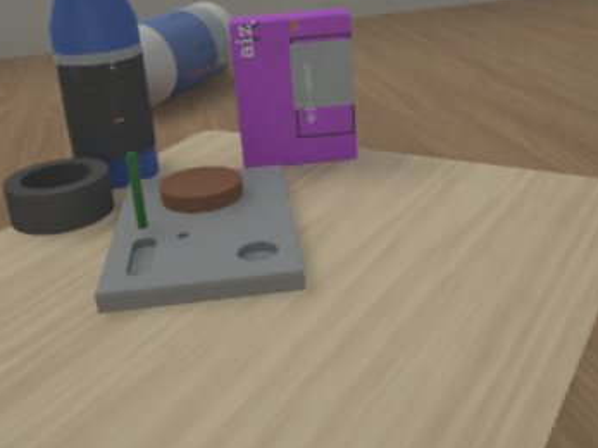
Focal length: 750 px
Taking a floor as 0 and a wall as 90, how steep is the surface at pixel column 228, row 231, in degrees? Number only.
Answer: 0
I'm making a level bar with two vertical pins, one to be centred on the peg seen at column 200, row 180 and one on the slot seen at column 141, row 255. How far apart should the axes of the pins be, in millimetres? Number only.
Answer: 57
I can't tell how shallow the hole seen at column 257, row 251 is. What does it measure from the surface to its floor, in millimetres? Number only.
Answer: 4
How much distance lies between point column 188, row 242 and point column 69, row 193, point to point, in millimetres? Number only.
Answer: 68
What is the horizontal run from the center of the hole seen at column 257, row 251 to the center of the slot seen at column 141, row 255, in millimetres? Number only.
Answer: 45
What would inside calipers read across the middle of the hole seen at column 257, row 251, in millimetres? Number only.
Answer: 16
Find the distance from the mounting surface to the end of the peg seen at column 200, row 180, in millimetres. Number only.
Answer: 7
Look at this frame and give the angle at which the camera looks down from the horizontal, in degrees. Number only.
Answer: 25
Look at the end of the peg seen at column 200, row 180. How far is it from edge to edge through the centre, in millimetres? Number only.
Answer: 37
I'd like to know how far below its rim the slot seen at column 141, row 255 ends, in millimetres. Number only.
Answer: 4
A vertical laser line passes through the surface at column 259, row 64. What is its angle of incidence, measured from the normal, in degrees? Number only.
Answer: 90
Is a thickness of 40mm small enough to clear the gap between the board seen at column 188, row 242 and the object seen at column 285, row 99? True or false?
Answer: False
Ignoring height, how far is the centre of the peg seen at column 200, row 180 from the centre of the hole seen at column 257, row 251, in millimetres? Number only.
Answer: 64
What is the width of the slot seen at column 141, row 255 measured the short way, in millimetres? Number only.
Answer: 9
